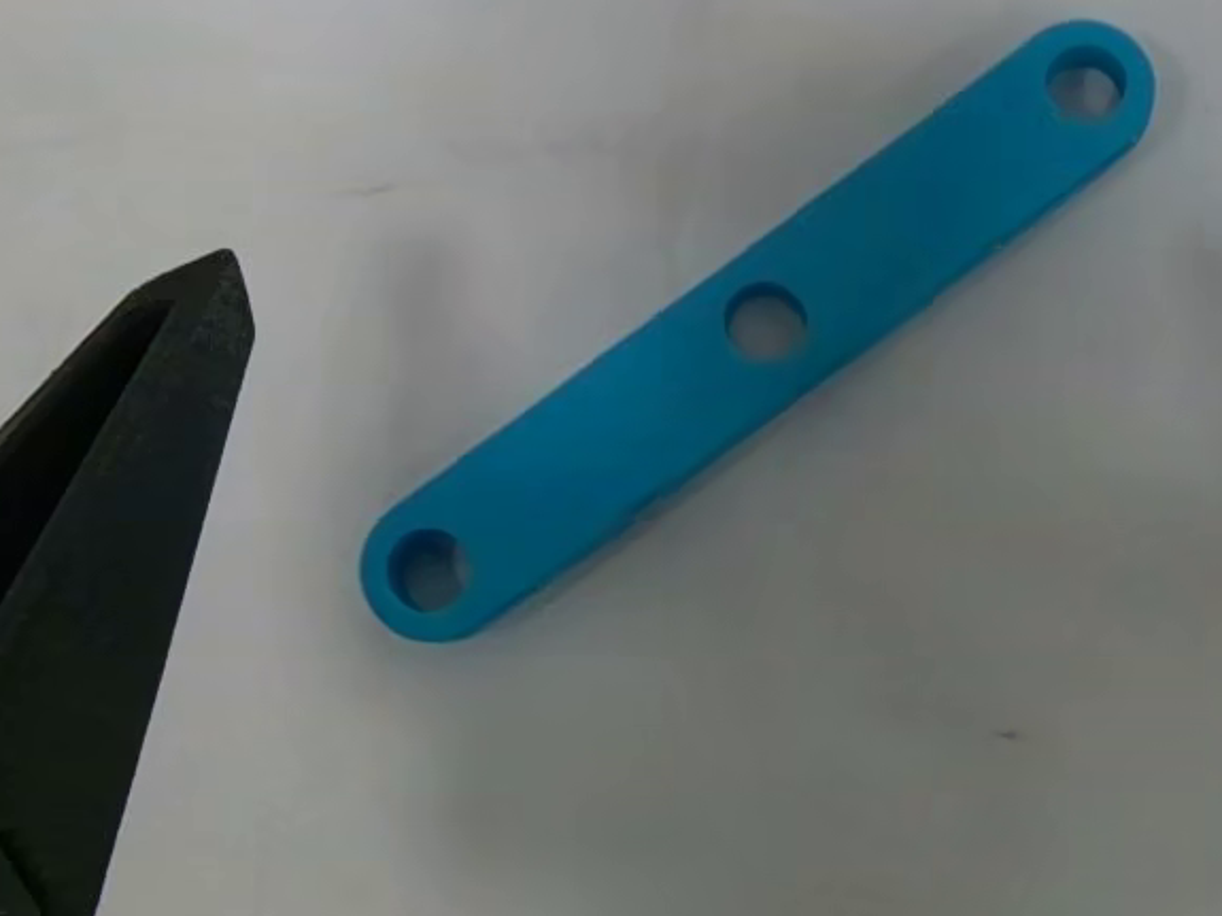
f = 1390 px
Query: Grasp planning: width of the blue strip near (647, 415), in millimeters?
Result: I'd say 18 millimeters.
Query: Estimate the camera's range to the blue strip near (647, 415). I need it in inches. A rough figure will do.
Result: It's 7 inches away.
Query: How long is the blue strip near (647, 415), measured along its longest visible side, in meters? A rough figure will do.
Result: 0.12 meters or so.
